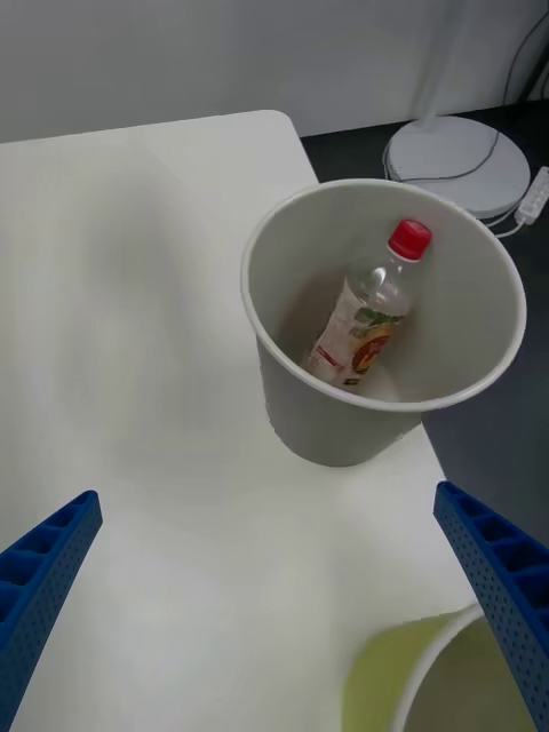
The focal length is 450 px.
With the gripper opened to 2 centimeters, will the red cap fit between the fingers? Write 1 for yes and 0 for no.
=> 0
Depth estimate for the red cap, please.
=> Maybe 37.3 centimeters.
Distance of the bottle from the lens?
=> Maybe 40.0 centimeters.
